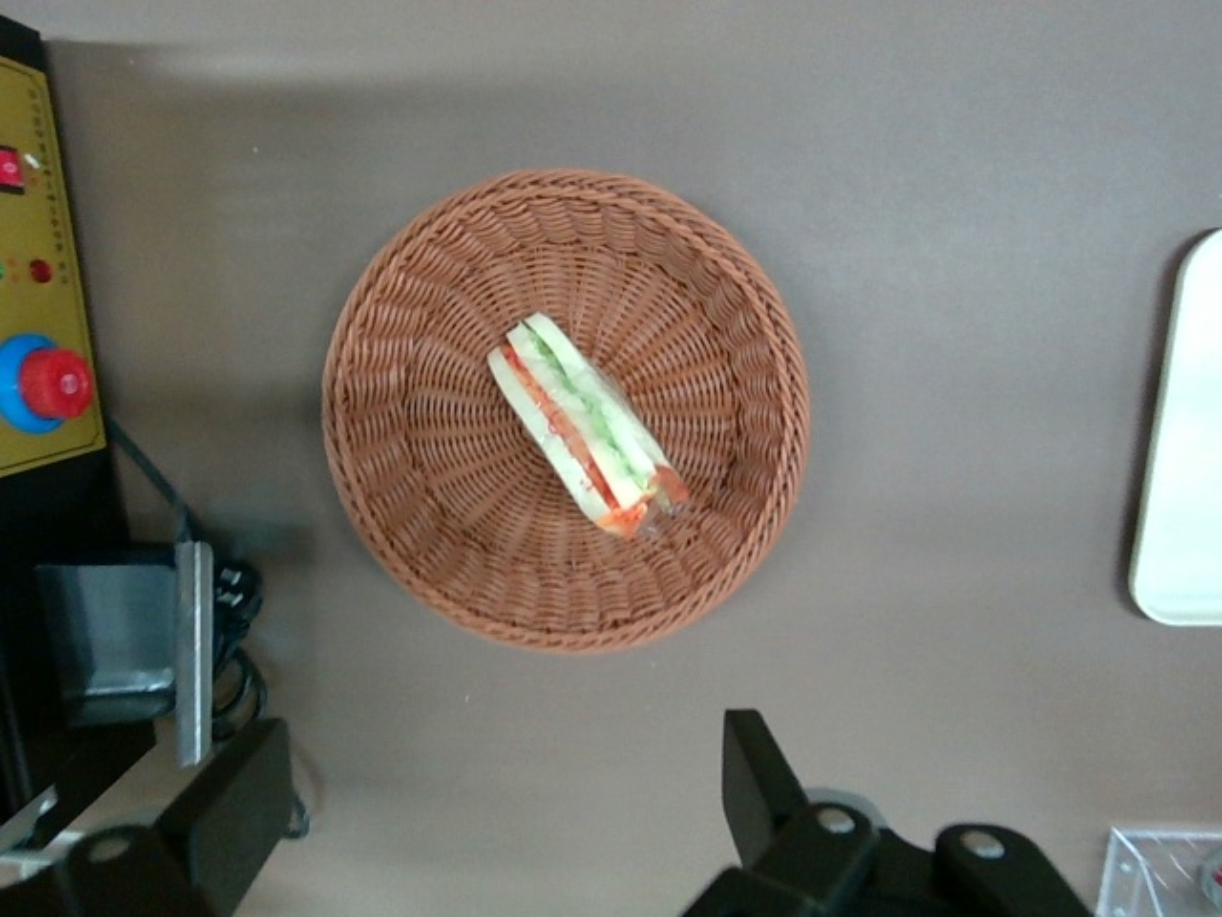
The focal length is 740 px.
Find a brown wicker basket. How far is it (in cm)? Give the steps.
Position in the image: (409, 297)
Endpoints: (321, 410), (810, 410)
Size in the image = 810 − 321 = 489 px
True size ≈ 29.2 cm
Distance from the camera = focal length × true size ÷ size in the image = 740 × 29.2 ÷ 489 = 44.2 cm
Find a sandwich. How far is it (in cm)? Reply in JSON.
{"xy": [581, 428], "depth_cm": 39.4}
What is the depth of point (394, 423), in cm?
48.4
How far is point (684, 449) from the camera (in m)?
0.485
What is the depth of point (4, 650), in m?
0.419
